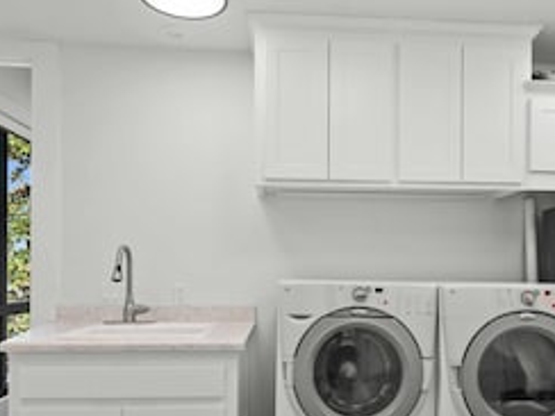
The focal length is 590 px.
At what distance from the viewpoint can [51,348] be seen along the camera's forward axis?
2.18 meters

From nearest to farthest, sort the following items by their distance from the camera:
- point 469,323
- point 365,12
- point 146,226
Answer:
point 469,323, point 365,12, point 146,226

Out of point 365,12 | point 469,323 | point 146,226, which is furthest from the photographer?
point 146,226

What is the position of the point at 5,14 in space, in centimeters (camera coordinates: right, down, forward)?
(-119, -84, 288)

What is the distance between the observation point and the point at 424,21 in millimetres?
2675

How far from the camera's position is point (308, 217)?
121 inches

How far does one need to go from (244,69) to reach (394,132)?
3.03 feet

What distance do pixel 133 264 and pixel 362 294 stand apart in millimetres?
1346

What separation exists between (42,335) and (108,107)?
49.7 inches

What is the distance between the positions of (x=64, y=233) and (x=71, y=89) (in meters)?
0.73

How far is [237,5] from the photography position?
2.66m

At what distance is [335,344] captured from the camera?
2265 mm

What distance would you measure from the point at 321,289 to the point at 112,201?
1375 millimetres

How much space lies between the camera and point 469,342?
2.16 metres

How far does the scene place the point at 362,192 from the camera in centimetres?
287

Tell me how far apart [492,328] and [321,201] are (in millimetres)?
1198

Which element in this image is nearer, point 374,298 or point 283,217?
point 374,298

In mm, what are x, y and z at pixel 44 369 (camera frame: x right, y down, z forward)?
(-834, 599, 2200)

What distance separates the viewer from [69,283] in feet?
10.1

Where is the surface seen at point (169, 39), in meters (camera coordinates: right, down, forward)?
(-0.51, -0.80, 3.06)

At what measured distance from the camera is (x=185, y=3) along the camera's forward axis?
2.64 m

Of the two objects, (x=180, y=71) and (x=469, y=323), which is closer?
(x=469, y=323)
